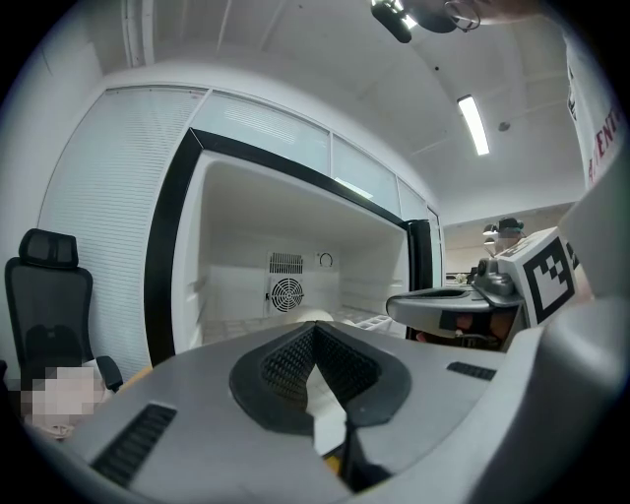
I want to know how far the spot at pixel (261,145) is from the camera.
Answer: about 31.9 inches
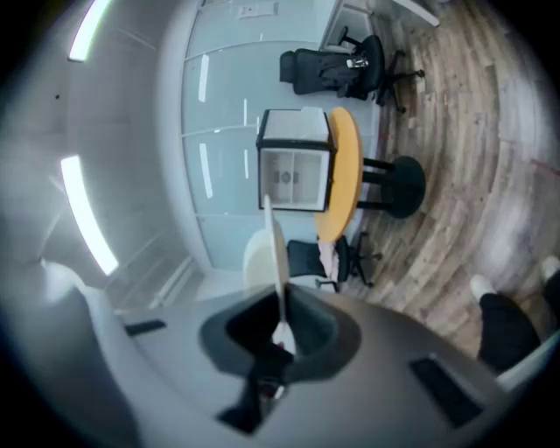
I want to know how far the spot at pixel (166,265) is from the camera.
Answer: about 74.4 inches
